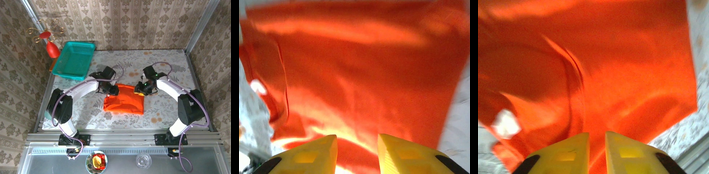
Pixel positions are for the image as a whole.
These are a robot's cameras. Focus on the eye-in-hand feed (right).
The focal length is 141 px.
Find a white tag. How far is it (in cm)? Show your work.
Position in the image: (506, 123)
Edges: (498, 114), (513, 135)
Size in pixels = sqrt((513 - 498)^2 + (135 - 114)^2) = 26 px
Actual size: about 2.6 cm
Distance = focal length * actual size / size in pixels = 141 * 2.6 / 26 = 14.1 cm
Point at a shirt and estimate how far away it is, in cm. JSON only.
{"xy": [623, 65], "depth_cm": 16.8}
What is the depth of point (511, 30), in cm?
12.7
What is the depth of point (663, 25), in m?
0.185
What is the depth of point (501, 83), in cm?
12.9
